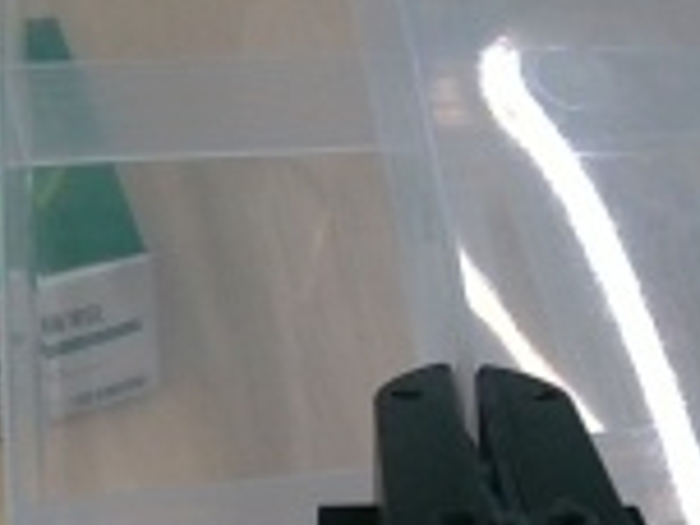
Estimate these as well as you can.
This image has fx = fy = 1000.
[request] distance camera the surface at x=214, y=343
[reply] ~0.305 m
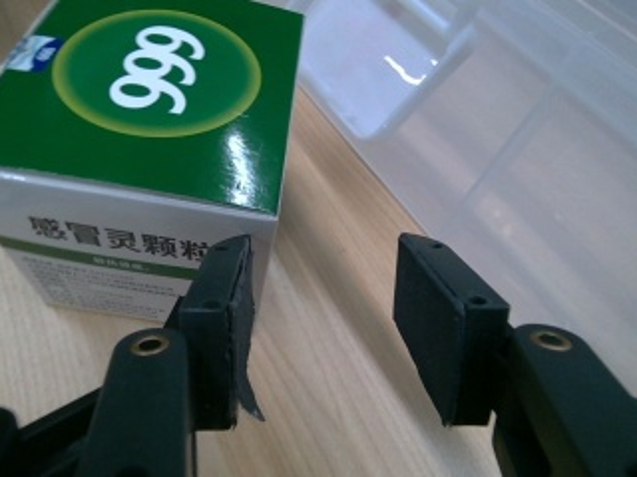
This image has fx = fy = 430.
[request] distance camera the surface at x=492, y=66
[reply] ~0.285 m
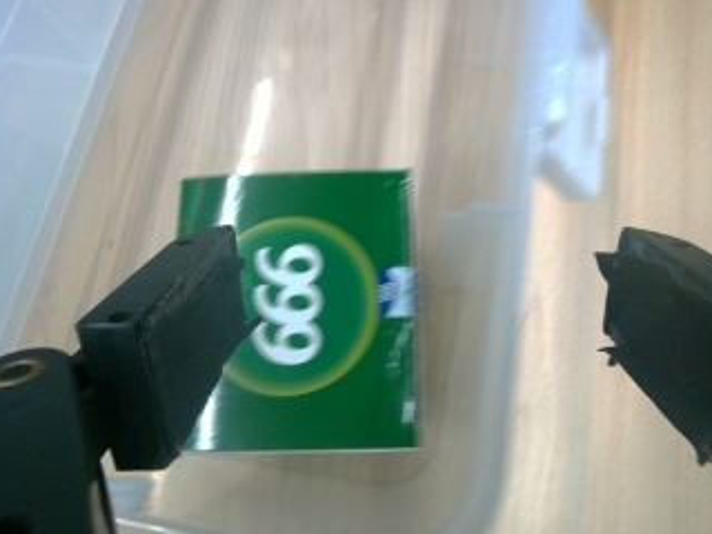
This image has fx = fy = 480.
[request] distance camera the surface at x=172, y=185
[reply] ~0.257 m
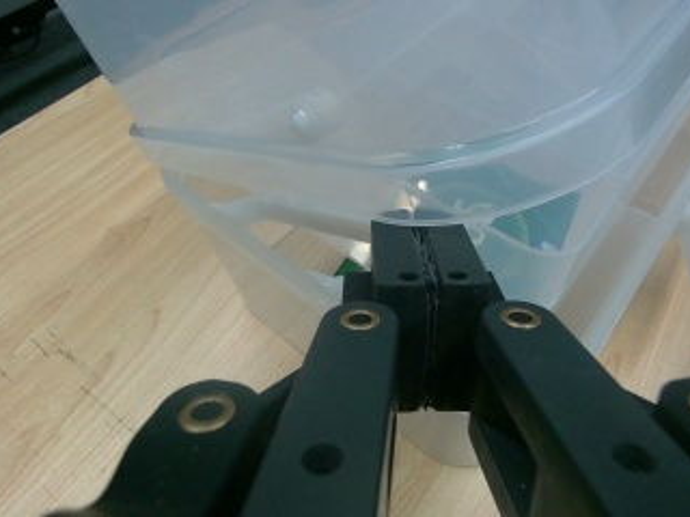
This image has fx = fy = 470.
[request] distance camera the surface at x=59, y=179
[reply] ~0.359 m
